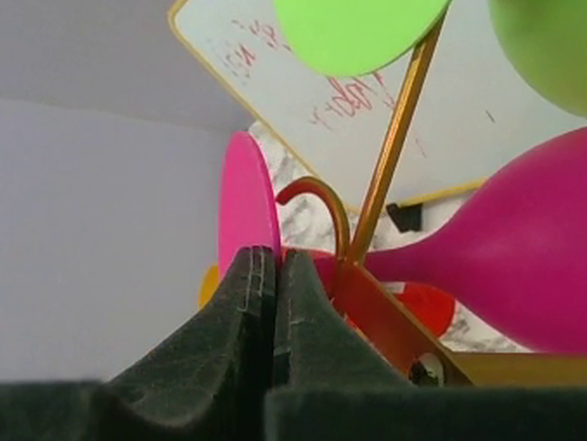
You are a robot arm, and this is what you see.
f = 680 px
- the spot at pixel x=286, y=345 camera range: 9.1 cm
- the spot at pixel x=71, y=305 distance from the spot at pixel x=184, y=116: 32.2 cm
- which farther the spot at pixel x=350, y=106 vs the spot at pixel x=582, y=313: the spot at pixel x=350, y=106
